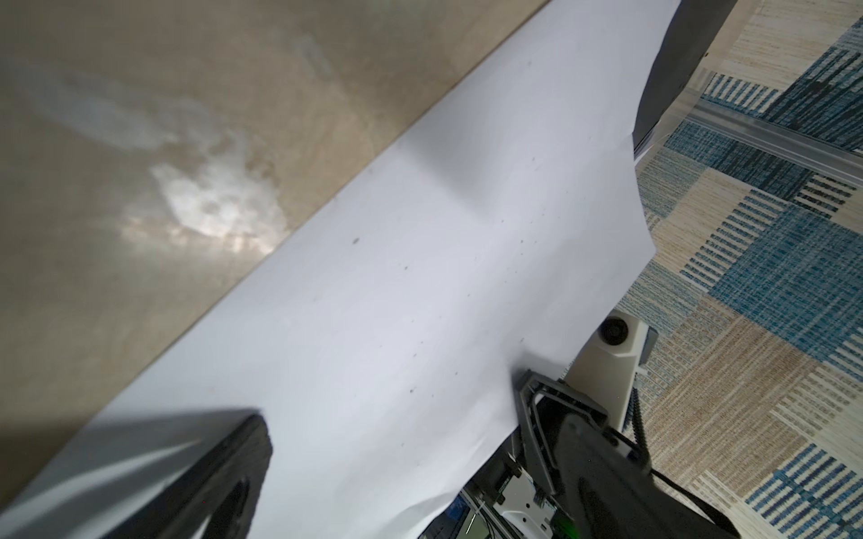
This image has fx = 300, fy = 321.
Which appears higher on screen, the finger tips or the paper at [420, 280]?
The paper at [420, 280].

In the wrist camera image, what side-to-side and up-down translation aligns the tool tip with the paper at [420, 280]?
Right 0.1 inches; up 1.6 inches.

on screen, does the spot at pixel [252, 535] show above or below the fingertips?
Below.

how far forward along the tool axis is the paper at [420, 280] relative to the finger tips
0.8 inches.

